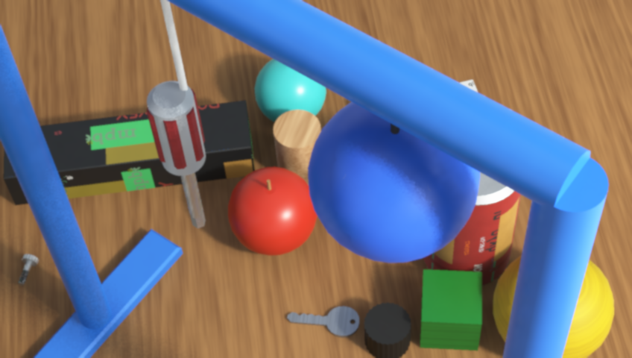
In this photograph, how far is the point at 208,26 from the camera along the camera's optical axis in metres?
1.067

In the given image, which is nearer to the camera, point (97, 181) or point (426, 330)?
point (426, 330)

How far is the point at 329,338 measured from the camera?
0.897m

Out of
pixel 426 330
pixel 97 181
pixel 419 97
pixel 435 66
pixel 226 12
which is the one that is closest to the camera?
pixel 419 97

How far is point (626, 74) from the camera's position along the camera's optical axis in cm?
101.9

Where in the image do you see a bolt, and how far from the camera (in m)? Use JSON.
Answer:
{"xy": [28, 263], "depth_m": 0.934}

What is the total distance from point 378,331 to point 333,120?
417 millimetres

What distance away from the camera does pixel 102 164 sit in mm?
944

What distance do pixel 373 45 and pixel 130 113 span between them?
0.613 metres

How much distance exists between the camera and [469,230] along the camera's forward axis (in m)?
0.843

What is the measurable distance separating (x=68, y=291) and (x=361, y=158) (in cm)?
45.2

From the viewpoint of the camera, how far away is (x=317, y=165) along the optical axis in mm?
469

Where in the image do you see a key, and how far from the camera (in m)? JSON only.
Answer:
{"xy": [332, 321], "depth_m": 0.901}

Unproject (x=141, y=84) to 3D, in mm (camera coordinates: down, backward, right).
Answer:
(-79, -1035, -146)

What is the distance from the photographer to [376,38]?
3.450ft

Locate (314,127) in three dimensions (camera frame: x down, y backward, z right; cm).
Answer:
(-3.9, -93.7, -0.1)

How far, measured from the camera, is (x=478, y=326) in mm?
855

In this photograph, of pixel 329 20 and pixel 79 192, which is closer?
pixel 329 20

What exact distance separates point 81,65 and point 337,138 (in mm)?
627
